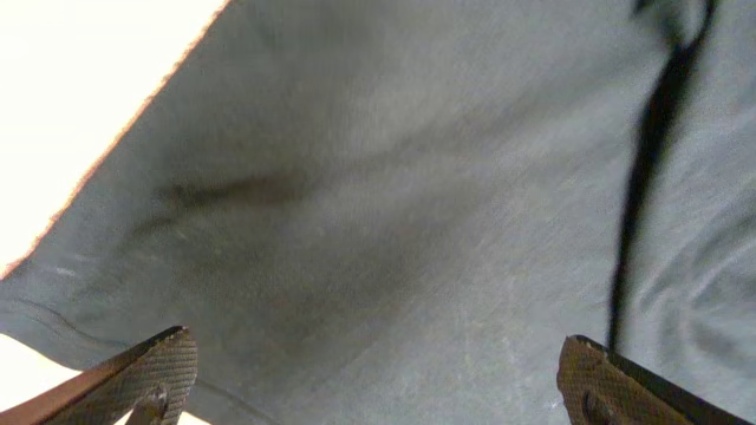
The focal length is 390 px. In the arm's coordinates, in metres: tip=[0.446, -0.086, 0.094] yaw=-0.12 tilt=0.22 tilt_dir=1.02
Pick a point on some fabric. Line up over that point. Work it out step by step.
Fabric: at (347, 207)
Going straight down, the gripper lands at: (359, 232)
Gap right in the image ≈ -0.006 m
Gap up in the image ≈ 0.012 m
Image right, in the arm's axes = (cos(yaw), sin(yaw)) = (cos(-0.12), sin(-0.12)) = (0.993, -0.120)
Image up, in the arm's axes = (-sin(yaw), cos(yaw)) = (0.120, 0.993)
Move = gap right × image right + gap up × image up = -0.006 × (0.993, -0.120) + 0.012 × (0.120, 0.993) = (-0.005, 0.013) m
New position = tip + move = (0.446, -0.086) + (-0.005, 0.013) = (0.441, -0.073) m
Distance to move = √((-0.005)² + 0.013²) = 0.014 m
Lined up before moving (within 0.02 m)? 0.014 < 0.02, so yes
